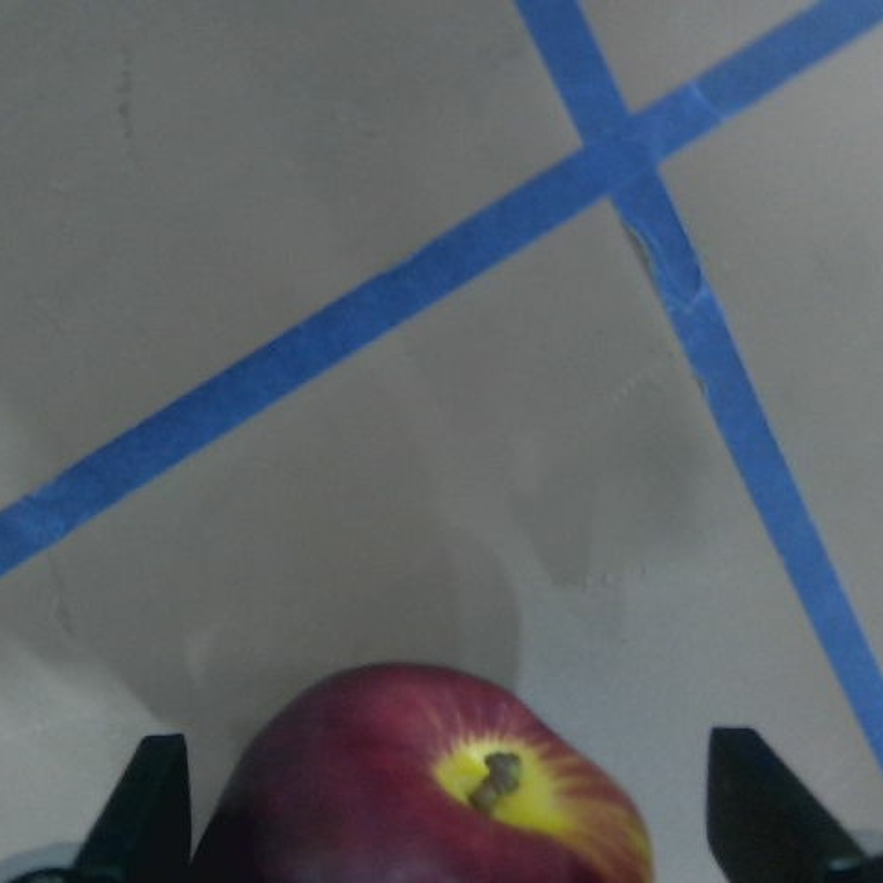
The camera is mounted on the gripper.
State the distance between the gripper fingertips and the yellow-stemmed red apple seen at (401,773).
0.5 in.

